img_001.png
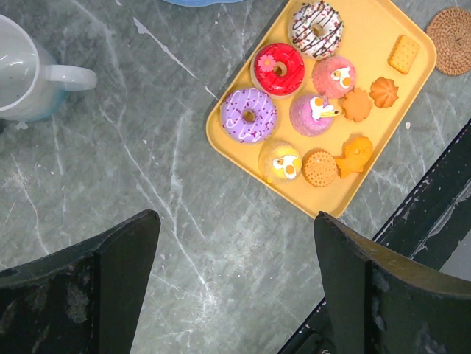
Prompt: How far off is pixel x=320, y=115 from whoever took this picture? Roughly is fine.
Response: Around 16 inches.

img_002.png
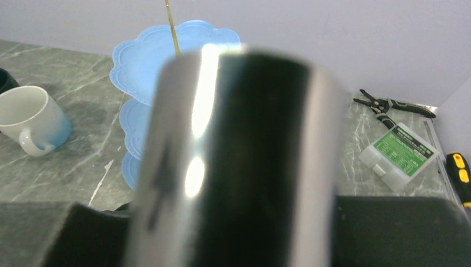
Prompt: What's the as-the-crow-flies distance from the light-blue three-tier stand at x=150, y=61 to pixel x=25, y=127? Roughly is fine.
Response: Around 10 inches.

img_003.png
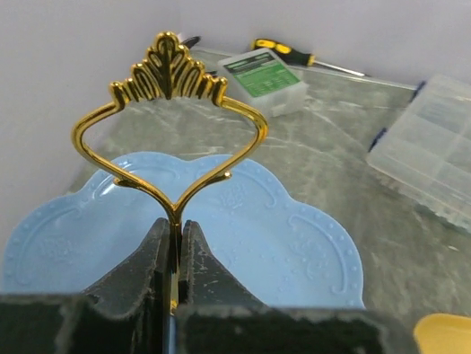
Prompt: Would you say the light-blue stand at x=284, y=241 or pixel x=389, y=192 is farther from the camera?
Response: Pixel x=389, y=192.

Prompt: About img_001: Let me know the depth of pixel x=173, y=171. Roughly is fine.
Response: Around 16 inches.

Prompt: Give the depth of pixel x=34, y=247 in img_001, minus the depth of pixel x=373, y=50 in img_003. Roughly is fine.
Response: -10 inches.

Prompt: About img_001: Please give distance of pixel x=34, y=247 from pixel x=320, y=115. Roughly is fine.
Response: Around 15 inches.

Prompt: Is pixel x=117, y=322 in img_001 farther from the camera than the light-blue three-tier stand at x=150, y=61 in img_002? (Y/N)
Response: N.

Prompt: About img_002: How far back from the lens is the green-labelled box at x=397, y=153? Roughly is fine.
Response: Around 17 inches.

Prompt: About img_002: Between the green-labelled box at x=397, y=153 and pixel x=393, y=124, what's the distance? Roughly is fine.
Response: Around 4 inches.

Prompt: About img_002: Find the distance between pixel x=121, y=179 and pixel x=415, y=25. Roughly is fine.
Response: Around 23 inches.

